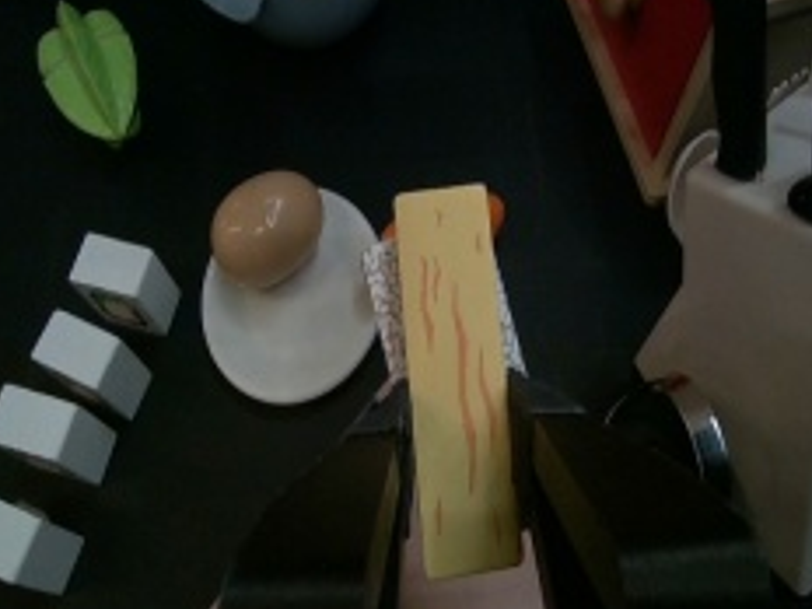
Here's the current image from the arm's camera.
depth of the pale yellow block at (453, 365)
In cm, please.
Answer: about 13.1 centimetres
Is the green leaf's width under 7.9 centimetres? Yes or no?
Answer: yes
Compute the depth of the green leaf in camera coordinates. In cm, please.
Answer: about 31.2 centimetres
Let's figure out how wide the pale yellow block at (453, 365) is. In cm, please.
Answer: about 2.2 centimetres
